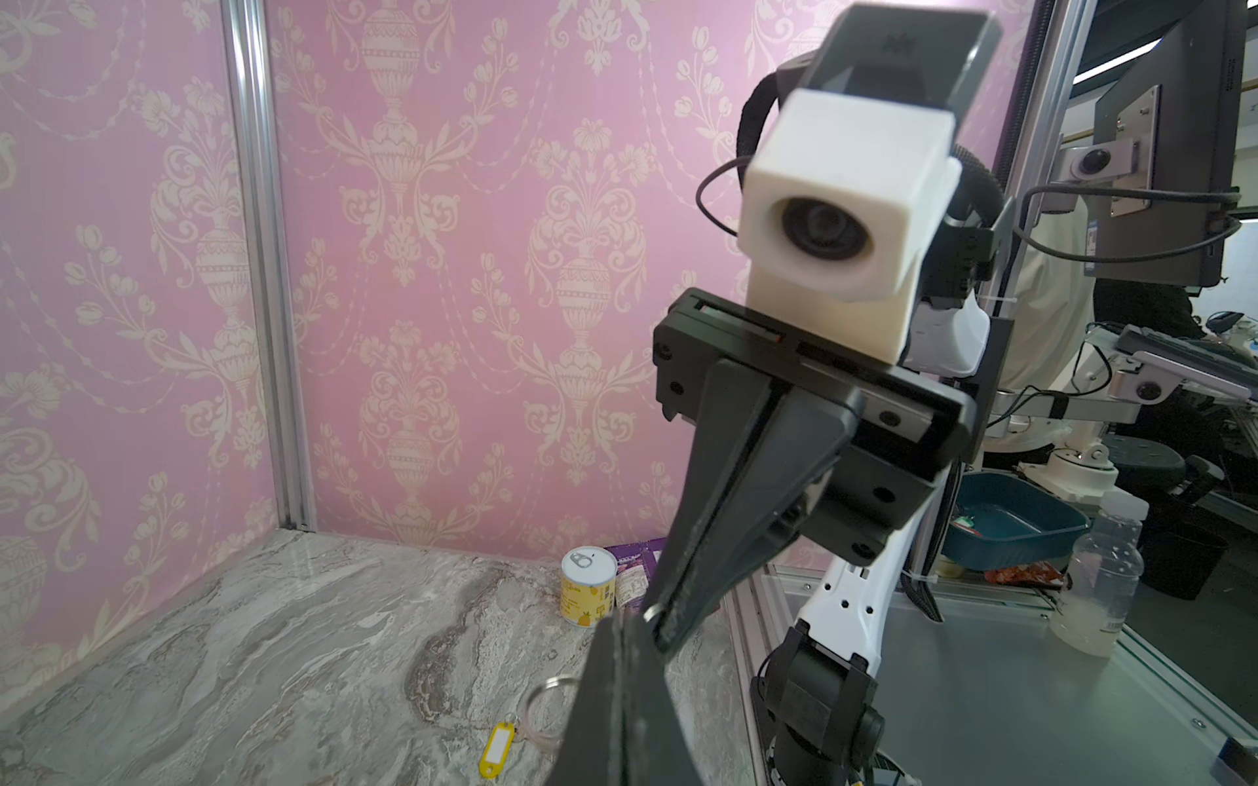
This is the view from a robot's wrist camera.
Not the length, the width: how wide is the yellow can? 72 millimetres.
Which has more distance from the camera: the yellow key or the yellow can? The yellow can.
Give me the direct distance from the yellow key located at [498, 748] to the yellow can located at [588, 594]. 178 millimetres.
